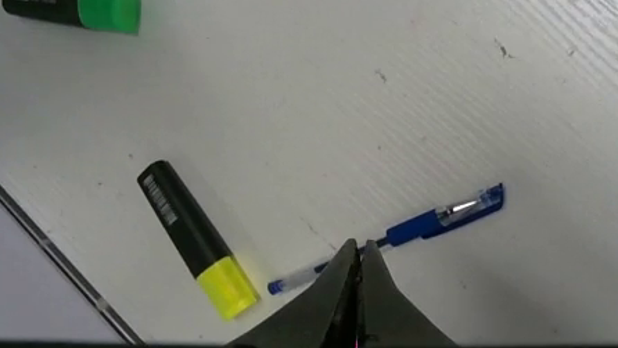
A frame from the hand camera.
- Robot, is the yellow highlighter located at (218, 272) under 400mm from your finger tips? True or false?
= true
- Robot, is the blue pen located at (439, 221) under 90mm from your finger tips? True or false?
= false
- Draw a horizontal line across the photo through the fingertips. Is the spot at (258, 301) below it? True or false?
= true
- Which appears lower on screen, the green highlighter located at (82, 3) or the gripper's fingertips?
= the gripper's fingertips
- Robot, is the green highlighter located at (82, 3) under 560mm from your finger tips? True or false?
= true
